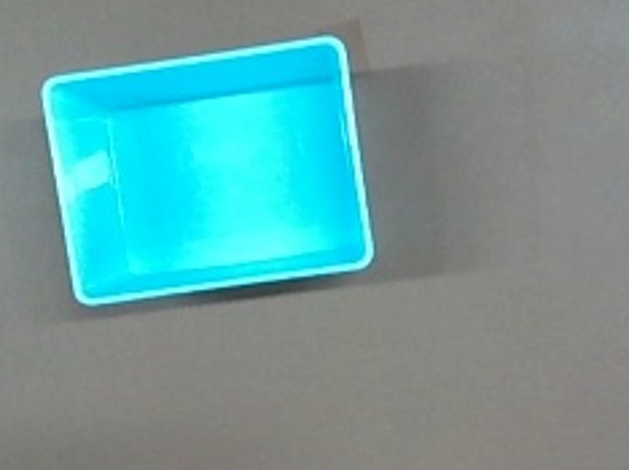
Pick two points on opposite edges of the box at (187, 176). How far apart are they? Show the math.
True size ≈ 15.5 cm
Edges: (58, 196), (358, 151)
Size in pixels = sqrt((358 - 58)^2 + (196 - 151)^2) = 303 px
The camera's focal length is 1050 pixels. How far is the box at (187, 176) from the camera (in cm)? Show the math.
Depth = focal length * true size / size in pixels = 1050 * 15.5 / 303 = 53.7 cm
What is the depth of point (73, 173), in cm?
50.7
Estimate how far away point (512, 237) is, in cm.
55.7
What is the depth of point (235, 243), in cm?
56.2
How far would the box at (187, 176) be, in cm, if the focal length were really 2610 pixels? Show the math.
Depth = focal length * true size / size in pixels = 2610 * 15.5 / 303 = 133.5 cm
